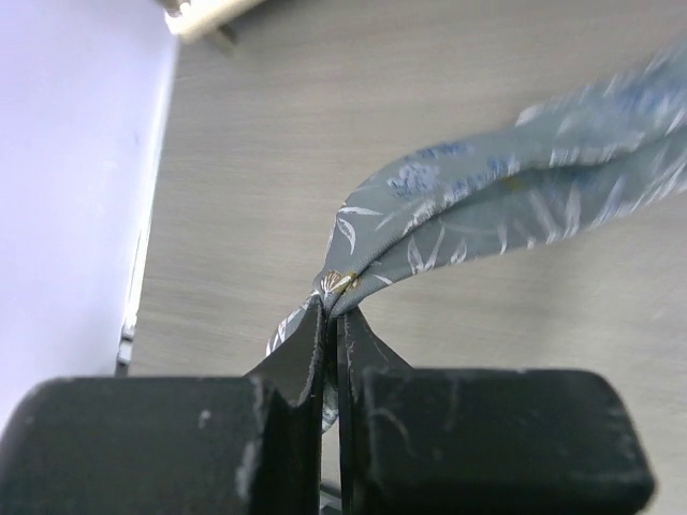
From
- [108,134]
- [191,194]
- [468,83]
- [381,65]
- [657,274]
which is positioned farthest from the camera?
[108,134]

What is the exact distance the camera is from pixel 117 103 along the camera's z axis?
497mm

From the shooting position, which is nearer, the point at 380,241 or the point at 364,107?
the point at 380,241

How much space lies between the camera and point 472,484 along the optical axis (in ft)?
0.10

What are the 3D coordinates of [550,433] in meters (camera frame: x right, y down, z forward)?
(0.016, 0.013, 0.032)

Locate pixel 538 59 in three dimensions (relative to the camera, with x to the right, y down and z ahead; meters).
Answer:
(0.140, -0.145, 0.301)

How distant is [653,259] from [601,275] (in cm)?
3.0

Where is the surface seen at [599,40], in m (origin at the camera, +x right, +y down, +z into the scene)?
(0.174, -0.150, 0.285)

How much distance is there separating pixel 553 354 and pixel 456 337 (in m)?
0.07

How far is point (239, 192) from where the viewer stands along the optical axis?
1.355ft

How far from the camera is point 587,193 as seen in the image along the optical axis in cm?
27.1

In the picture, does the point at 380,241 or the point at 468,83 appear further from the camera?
the point at 468,83

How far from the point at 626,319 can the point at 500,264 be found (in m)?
0.08

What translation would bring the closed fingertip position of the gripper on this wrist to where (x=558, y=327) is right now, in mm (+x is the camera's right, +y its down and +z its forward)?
(147, 27, 132)

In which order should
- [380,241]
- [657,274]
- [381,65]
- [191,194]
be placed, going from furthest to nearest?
[191,194] → [381,65] → [657,274] → [380,241]

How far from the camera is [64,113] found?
44.7 cm

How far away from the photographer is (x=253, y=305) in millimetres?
393

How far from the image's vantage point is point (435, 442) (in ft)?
0.10

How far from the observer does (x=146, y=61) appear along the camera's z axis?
52.3 centimetres

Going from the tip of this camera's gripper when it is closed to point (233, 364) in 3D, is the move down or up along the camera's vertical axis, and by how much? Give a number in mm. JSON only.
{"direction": "down", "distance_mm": 80}

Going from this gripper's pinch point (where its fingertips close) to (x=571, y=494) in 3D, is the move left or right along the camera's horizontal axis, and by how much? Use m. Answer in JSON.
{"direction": "right", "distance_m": 0.019}

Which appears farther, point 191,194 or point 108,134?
point 108,134

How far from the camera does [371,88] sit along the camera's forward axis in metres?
0.36

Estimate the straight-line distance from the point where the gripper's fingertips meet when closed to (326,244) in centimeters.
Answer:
21.7

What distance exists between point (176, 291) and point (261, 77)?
23.3 cm

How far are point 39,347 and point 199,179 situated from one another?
256 millimetres

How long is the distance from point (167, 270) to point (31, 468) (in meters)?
0.45
